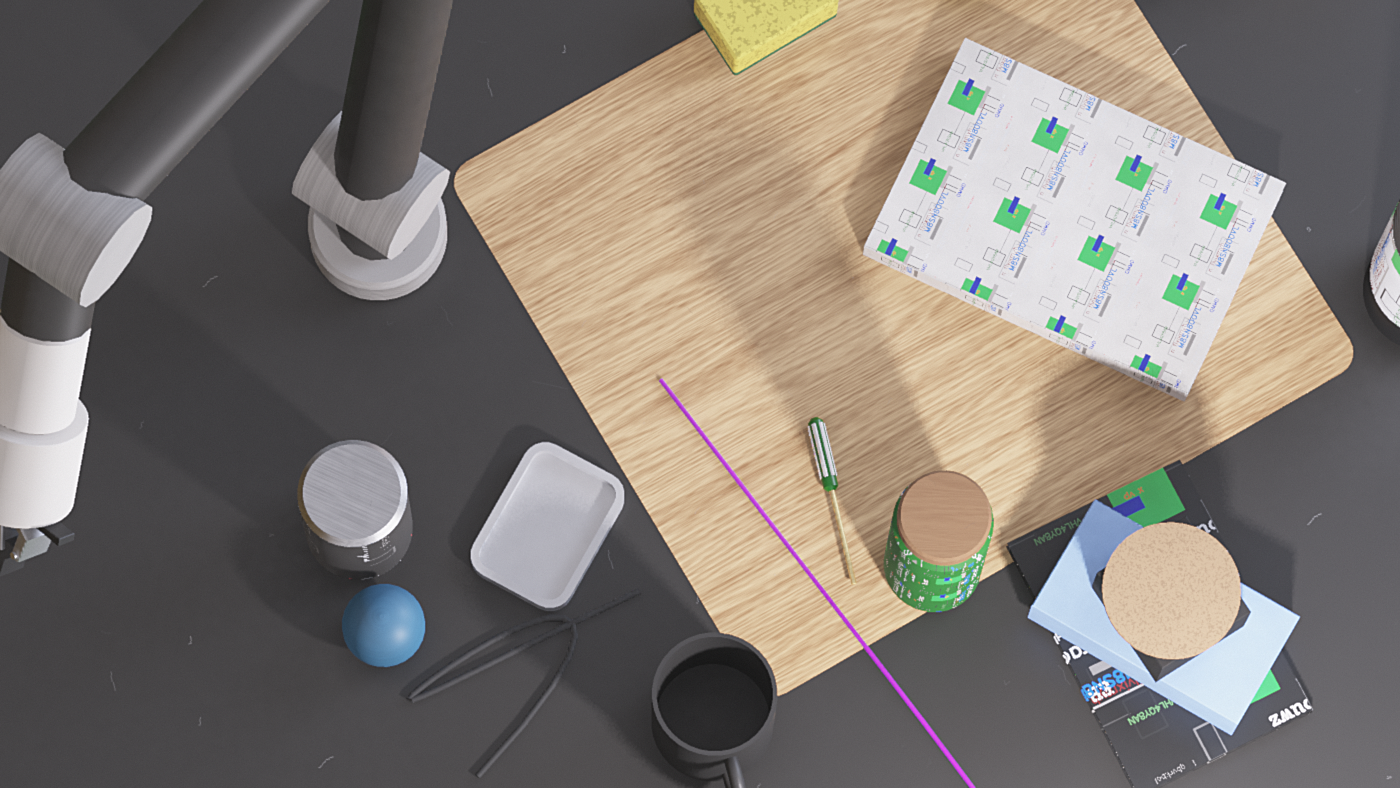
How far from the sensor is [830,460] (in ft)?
12.71

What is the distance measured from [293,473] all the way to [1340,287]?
0.74 m

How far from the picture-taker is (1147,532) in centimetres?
376.8

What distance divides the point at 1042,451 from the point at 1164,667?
21.2cm

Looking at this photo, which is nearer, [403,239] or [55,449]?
[55,449]

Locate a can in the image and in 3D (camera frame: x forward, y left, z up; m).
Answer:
(355, 509), at (3.758, 0.231, -0.078)

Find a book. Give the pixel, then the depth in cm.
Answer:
(1074, 219), 390.7 cm

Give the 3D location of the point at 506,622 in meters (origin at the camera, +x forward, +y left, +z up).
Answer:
(3.853, 0.133, -0.157)

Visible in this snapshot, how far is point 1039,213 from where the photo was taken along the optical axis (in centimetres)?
390.8

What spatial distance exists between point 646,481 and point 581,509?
0.05m

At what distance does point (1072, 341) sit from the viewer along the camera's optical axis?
388.6 cm

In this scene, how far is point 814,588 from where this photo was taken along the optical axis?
12.666 feet

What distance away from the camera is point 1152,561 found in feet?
12.35

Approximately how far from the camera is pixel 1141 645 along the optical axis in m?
3.75

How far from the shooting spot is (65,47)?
12.964ft

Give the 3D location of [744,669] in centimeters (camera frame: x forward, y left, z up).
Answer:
(382.8, -3.0, -18.9)

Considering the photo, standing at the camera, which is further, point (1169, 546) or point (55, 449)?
point (1169, 546)

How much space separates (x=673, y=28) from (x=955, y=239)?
0.837 feet
